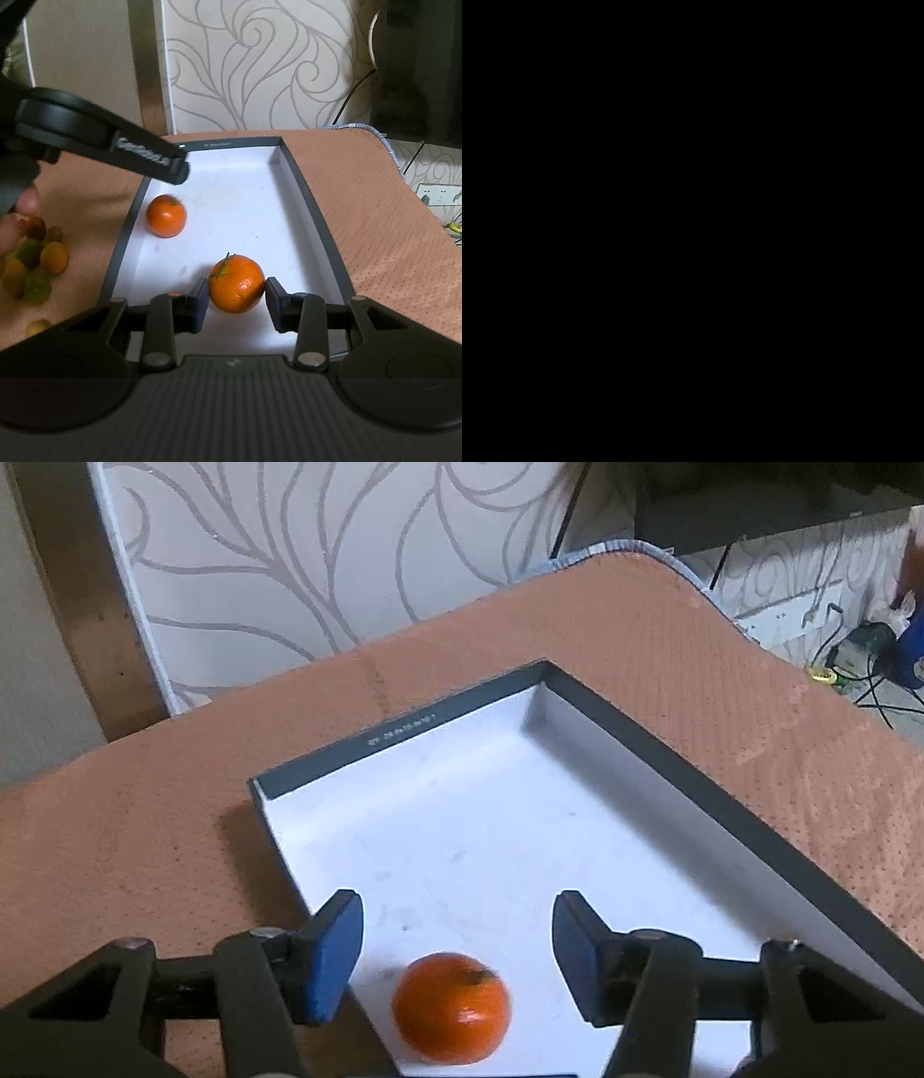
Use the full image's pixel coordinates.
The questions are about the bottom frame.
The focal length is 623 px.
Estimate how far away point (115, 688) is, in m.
0.408
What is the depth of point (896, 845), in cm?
26.8
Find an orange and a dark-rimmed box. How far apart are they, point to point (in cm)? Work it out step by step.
Orange: at (452, 1008), depth ≈ 19.2 cm
Dark-rimmed box: at (337, 759), depth ≈ 29.6 cm
Offset in the image plane ≈ 10.0 cm
Depth offset = 29.6 − 19.2 = 10.4 cm
Straight-line distance = √(offset in the image plane² + depth offset²) = √(10.0² + 10.4²) = 14.4 cm
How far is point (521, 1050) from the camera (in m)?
0.212
